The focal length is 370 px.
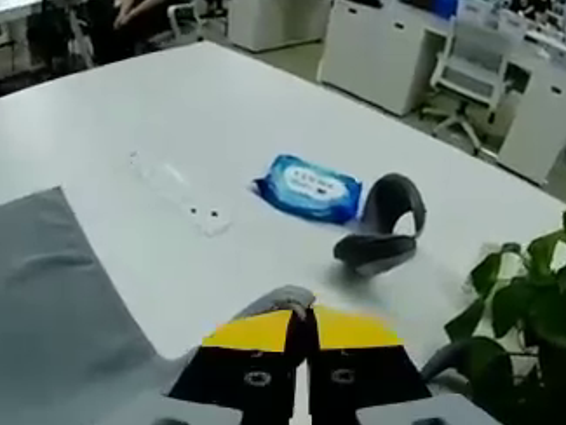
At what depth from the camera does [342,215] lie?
59.4 centimetres

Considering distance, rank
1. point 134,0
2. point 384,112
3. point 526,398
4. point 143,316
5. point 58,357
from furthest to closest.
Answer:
1. point 384,112
2. point 134,0
3. point 143,316
4. point 58,357
5. point 526,398

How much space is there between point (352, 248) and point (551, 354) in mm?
279

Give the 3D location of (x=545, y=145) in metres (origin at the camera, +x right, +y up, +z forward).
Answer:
(1.774, 0.370, 1.998)

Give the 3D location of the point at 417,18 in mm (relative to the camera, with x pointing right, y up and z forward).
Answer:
(1012, 1414, 2333)

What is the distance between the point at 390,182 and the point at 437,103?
2.58m

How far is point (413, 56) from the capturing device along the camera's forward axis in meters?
2.29

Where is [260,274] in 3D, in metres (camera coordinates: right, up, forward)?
(-0.031, -0.087, 0.507)

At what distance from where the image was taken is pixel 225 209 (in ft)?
1.94

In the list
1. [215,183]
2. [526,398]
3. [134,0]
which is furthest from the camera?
[134,0]

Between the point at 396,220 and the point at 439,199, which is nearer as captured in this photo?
the point at 396,220

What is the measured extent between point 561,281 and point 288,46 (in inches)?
150.21

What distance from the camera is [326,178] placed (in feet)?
2.13

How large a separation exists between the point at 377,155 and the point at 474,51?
6.162 ft

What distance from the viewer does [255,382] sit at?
74mm

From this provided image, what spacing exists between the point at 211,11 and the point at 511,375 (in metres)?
3.91

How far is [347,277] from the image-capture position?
521 millimetres

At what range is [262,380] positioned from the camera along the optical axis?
75 mm

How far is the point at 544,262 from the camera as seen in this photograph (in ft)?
1.09

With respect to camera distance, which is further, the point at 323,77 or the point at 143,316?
the point at 323,77

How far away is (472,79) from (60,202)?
2.41 meters

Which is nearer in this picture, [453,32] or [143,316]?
[143,316]

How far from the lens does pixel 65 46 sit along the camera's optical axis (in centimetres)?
207.9
